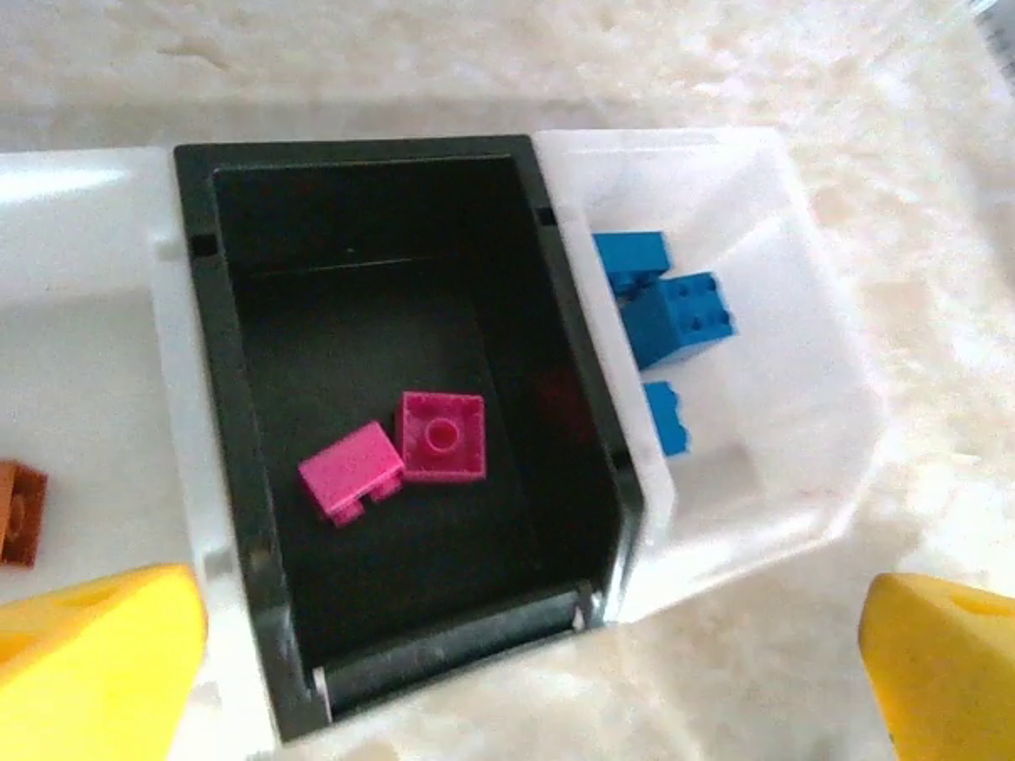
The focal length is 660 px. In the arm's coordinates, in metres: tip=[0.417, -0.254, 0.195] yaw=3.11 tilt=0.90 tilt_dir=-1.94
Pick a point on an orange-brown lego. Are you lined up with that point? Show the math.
Orange-brown lego: at (24, 484)
Where the gripper would land if lowered vertically: (354, 614)
Gap right in the picture ≈ -0.110 m
Gap up in the picture ≈ 0.039 m
Picture right, in the arm's axes = (cos(yaw), sin(yaw)) = (cos(3.11), sin(3.11)) = (-1.000, 0.032)
Picture up, in the arm's axes = (-sin(yaw), cos(yaw)) = (-0.032, -1.000)
Move = gap right × picture right + gap up × picture up = -0.110 × (-1.000, 0.032) + 0.039 × (-0.032, -1.000) = (0.109, -0.043) m
New position = tip + move = (0.417, -0.254) + (0.109, -0.043) = (0.526, -0.297) m
Length of the move = √(0.109² + (-0.043)²) = 0.117 m
Lined up (within 0.02 m)? 0.117 ≥ 0.02, so no
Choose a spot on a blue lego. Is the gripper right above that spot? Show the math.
Blue lego: at (678, 314)
Where the gripper would land if lowered vertically: (354, 614)
Gap right in the picture ≈ 0.119 m
Gap up in the picture ≈ 0.124 m
Picture right, in the arm's axes = (cos(yaw), sin(yaw)) = (cos(3.11), sin(3.11)) = (-1.000, 0.032)
Picture up, in the arm's axes = (-sin(yaw), cos(yaw)) = (-0.032, -1.000)
Move = gap right × picture right + gap up × picture up = 0.119 × (-1.000, 0.032) + 0.124 × (-0.032, -1.000) = (-0.123, -0.120) m
New position = tip + move = (0.417, -0.254) + (-0.123, -0.120) = (0.294, -0.374) m
Length of the move = √((-0.123)² + (-0.120)²) = 0.172 m
Lined up (within 0.02 m)? 0.172 ≥ 0.02, so no
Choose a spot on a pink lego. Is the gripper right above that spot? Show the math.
Pink lego: at (439, 425)
Where the gripper would land if lowered vertically: (354, 614)
Gap right in the picture ≈ 0.022 m
Gap up in the picture ≈ 0.069 m
Picture right, in the arm's axes = (cos(yaw), sin(yaw)) = (cos(3.11), sin(3.11)) = (-1.000, 0.032)
Picture up, in the arm's axes = (-sin(yaw), cos(yaw)) = (-0.032, -1.000)
Move = gap right × picture right + gap up × picture up = 0.022 × (-1.000, 0.032) + 0.069 × (-0.032, -1.000) = (-0.024, -0.068) m
New position = tip + move = (0.417, -0.254) + (-0.024, -0.068) = (0.393, -0.322) m
Length of the move = √((-0.024)² + (-0.068)²) = 0.072 m
Lined up (within 0.02 m)? 0.072 ≥ 0.02, so no
